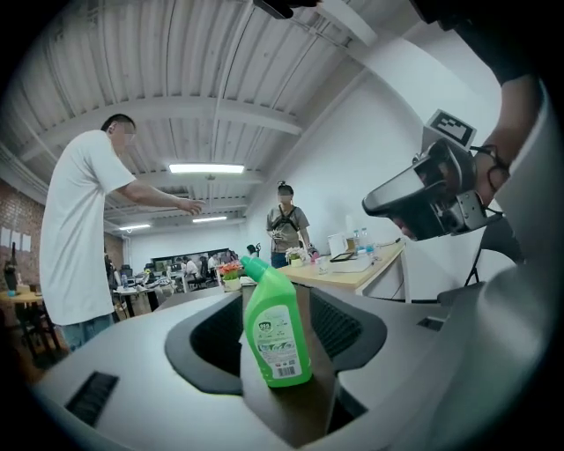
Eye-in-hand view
distance between the bottle located at (275, 331) and the surface at (360, 223) (feet):
5
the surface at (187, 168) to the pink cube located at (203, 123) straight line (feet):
not visible
